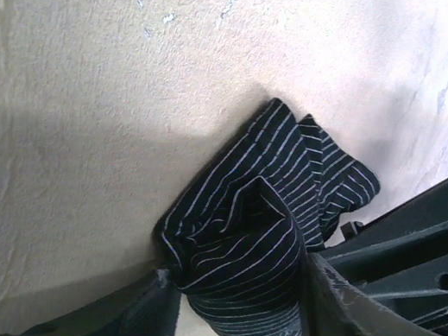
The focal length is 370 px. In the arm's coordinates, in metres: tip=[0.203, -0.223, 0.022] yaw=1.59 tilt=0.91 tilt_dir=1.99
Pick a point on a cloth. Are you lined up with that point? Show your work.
Cloth: at (254, 216)
Going straight down, the gripper lands at: (246, 261)
Offset right in the image ≈ 0.011 m
Offset up in the image ≈ 0.013 m
Image right, in the arm's axes = (cos(yaw), sin(yaw)) = (cos(1.59), sin(1.59)) = (-0.019, 1.000)
Image up, in the arm's axes = (-sin(yaw), cos(yaw)) = (-1.000, -0.019)
Move = offset right · image right + offset up · image up = 0.011 · (-0.019, 1.000) + 0.013 · (-1.000, -0.019) = (-0.013, 0.011) m
New position = tip + move = (0.203, -0.223) + (-0.013, 0.011) = (0.190, -0.212) m
Length of the move = √((-0.013)² + 0.011²) = 0.017 m
Lined up (within 0.02 m)? 0.017 < 0.02, so yes
